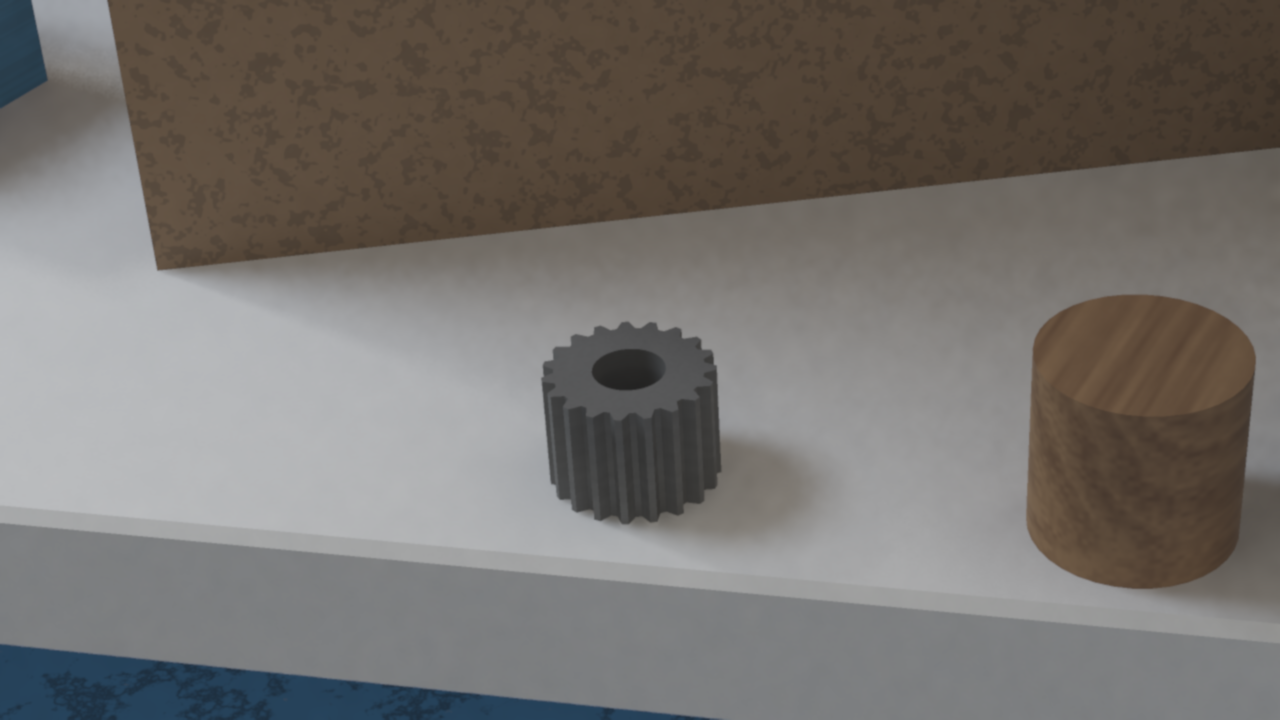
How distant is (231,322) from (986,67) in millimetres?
145

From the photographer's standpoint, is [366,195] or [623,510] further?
[366,195]

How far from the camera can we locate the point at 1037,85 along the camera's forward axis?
0.47 meters

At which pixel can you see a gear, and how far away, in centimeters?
(632,422), 39.3 centimeters

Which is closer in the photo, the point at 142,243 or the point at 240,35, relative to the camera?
the point at 240,35

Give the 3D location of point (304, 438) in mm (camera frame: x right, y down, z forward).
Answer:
(-56, 13, 426)

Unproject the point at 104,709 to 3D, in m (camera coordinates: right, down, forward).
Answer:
(-0.269, 0.176, 1.288)

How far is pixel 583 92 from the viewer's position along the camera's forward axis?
0.46m

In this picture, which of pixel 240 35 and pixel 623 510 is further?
pixel 240 35

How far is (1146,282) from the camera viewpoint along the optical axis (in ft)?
1.48

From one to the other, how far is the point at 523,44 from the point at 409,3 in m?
0.02

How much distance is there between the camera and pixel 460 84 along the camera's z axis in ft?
1.51

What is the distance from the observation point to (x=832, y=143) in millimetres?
476

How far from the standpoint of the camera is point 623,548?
39.6 centimetres

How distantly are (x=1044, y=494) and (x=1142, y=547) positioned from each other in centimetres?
1.7

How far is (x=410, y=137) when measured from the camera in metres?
0.46

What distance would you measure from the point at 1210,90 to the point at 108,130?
21.8cm

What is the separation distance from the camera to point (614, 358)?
0.41 m
